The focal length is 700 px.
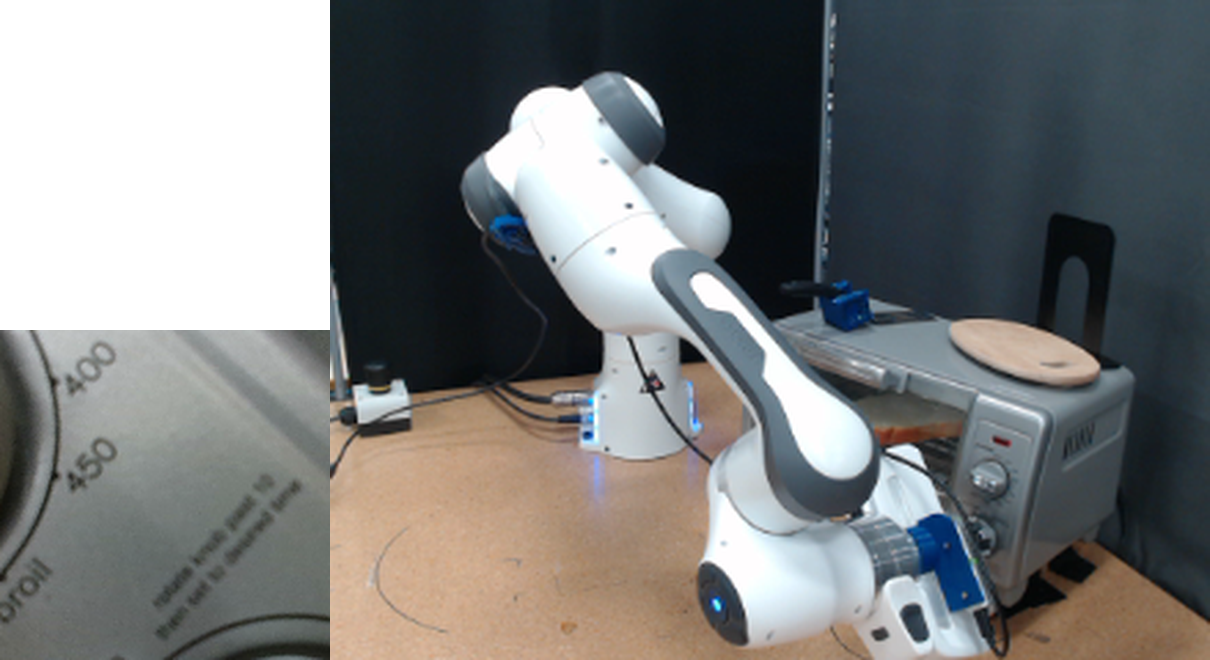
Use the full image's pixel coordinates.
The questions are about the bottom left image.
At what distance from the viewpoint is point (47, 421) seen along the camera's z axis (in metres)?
0.072

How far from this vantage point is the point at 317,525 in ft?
0.238

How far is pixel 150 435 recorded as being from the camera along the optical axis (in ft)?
0.238

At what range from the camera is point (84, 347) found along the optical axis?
7.3 centimetres

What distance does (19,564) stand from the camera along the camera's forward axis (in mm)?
73

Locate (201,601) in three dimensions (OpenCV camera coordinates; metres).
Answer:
(0.004, 0.011, 0.073)

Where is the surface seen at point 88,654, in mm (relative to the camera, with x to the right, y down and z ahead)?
(-8, 16, 73)

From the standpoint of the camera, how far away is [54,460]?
7.3 cm

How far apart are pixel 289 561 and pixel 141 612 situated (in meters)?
0.016

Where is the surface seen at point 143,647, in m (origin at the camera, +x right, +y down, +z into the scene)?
(-0.002, 0.016, 0.073)

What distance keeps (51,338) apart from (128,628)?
30 mm

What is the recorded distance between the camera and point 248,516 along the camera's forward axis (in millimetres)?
73

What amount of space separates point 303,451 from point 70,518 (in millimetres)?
25

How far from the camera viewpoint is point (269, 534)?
0.073 metres

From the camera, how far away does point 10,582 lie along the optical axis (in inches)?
2.86
